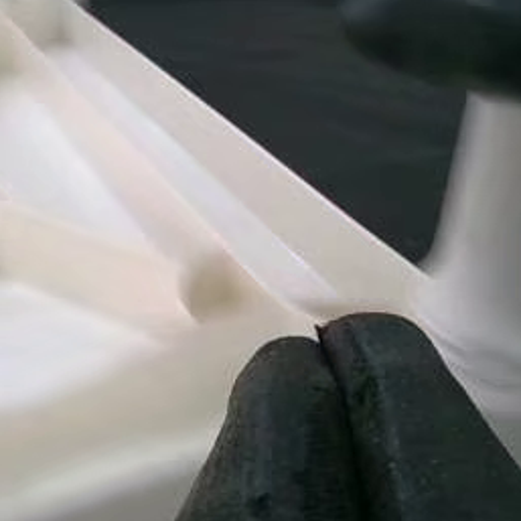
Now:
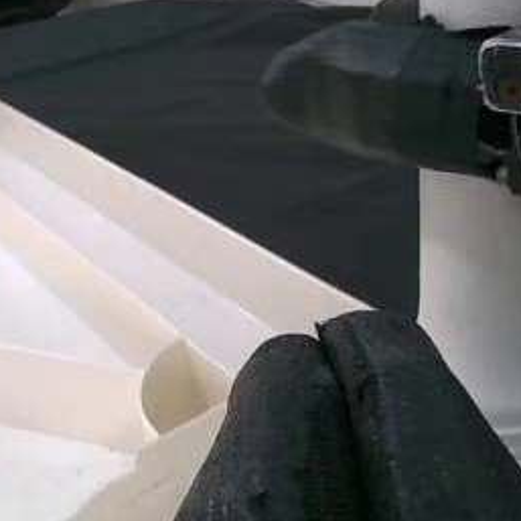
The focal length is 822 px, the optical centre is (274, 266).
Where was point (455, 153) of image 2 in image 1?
moved
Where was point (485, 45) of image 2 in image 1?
moved
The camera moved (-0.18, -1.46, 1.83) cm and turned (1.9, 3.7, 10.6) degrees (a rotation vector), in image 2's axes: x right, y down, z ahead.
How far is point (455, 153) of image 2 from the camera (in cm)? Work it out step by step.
Match in image 1: it moved, so can't triangulate
Depth ~ 15.5 cm
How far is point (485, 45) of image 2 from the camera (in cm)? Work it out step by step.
Match in image 1: it moved, so can't triangulate
Depth ~ 14.2 cm
